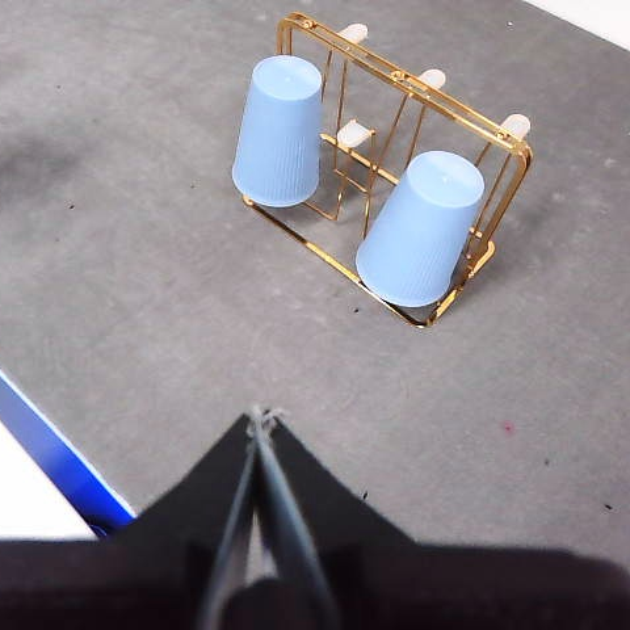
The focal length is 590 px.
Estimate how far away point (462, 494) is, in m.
0.46
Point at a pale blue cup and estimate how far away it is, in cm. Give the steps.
Location: (277, 151)
Edges: (274, 206), (281, 56)
Size in the image = sqrt((281 - 274)**2 + (206 - 56)**2) = 150 px
Physical size ~ 12.3 cm
Depth = focal length * physical size / size in the image = 590 * 12.3 / 150 = 48.4 cm
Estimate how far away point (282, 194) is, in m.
0.52
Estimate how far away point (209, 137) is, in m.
0.64
